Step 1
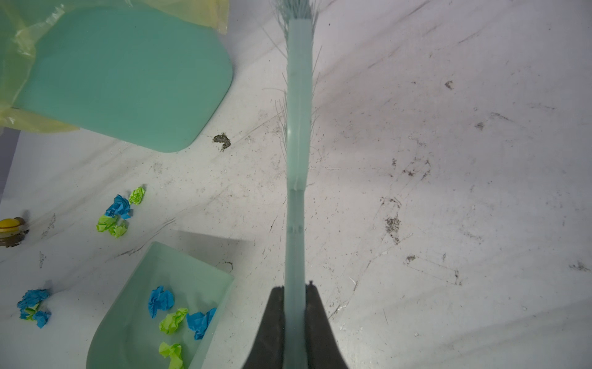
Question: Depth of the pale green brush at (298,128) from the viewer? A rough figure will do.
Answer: 8 cm.

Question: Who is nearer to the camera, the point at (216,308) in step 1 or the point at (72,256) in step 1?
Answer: The point at (216,308) in step 1.

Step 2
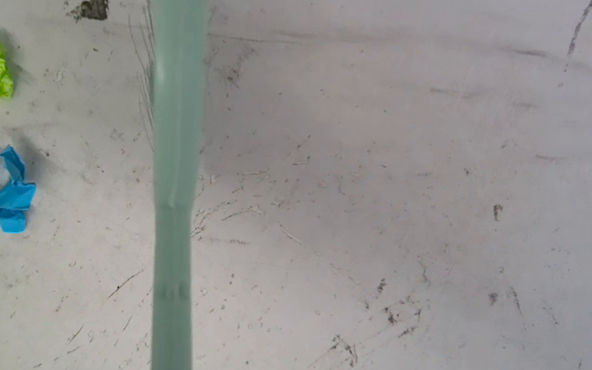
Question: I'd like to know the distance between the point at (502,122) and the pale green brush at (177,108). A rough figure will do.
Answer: 32 cm.

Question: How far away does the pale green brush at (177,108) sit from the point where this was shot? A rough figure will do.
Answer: 8 cm.

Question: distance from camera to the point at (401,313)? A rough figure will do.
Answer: 31 cm.

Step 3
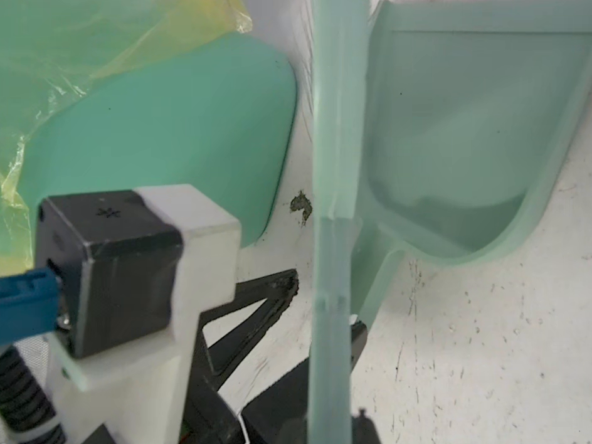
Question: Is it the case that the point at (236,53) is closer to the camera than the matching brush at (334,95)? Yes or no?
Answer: No.

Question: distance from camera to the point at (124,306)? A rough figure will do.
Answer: 11 cm.

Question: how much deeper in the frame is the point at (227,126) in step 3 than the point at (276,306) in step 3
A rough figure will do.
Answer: 9 cm.

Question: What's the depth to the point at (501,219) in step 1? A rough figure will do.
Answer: 21 cm.

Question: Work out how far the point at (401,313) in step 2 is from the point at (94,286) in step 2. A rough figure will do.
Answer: 20 cm.

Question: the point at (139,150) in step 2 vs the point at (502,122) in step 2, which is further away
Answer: The point at (502,122) in step 2.

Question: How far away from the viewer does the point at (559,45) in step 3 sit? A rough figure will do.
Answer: 18 cm.

